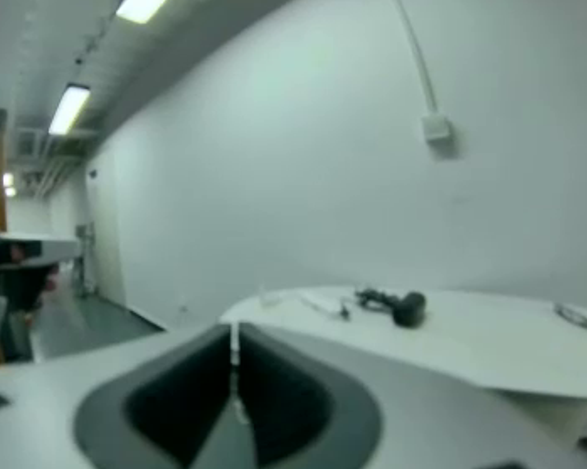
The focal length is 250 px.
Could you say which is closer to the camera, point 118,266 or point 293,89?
point 293,89

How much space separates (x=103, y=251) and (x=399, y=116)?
3.527 metres

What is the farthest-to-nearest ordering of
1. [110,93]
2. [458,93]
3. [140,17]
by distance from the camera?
[110,93] > [140,17] > [458,93]

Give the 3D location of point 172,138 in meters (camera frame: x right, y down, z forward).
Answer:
(-0.894, -0.720, 1.661)

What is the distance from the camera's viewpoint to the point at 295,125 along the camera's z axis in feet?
3.734

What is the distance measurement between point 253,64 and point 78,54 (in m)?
1.683

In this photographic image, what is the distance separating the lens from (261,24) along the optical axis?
3.675 ft

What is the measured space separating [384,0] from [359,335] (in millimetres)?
1254

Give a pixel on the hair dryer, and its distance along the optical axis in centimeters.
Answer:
(411, 310), 69.5 centimeters

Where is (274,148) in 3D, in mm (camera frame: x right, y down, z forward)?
(-82, -425, 1214)

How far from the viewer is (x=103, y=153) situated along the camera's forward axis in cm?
250.5

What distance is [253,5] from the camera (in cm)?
112.4

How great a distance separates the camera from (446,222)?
889 mm

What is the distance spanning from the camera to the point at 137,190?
204.7cm

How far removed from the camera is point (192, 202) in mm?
1604

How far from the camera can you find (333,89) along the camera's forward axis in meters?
1.012

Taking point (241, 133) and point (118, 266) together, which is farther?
point (118, 266)

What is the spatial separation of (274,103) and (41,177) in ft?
16.150
